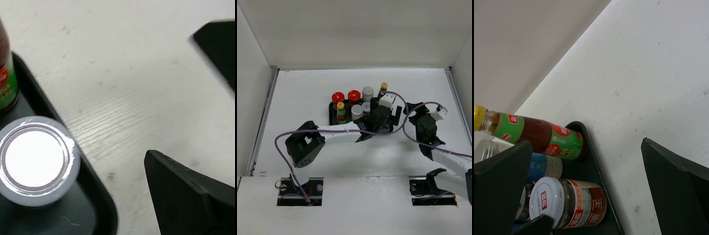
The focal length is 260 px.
Which one is more distant from the lens: the short pale-lidded jar located at (x=35, y=161) or pixel (x=213, y=153)? Reply in plain English.
Answer: It would be pixel (x=213, y=153).
Depth of pixel (x=212, y=3) from the viewer? In inches, please. Reply in plain English.
Answer: Its depth is about 16.0 in.
How far apart, point to point, are pixel (x=51, y=83) and the short pale-lidded jar located at (x=35, y=161)? In inches, please. Reply in plain English.
Answer: My estimate is 5.7 in.
What is the distance between the camera and pixel (x=162, y=145)? In inches, please. Reply in plain English.
Answer: Depth: 11.9 in.
What's the straight distance from pixel (x=213, y=153) over to pixel (x=177, y=44)? In inches, please. Reply in plain English.
Answer: It comes to 5.7 in.
What's the distance from my viewpoint to pixel (x=51, y=83)? In inches, please. Reply in plain English.
Answer: The depth is 11.6 in.
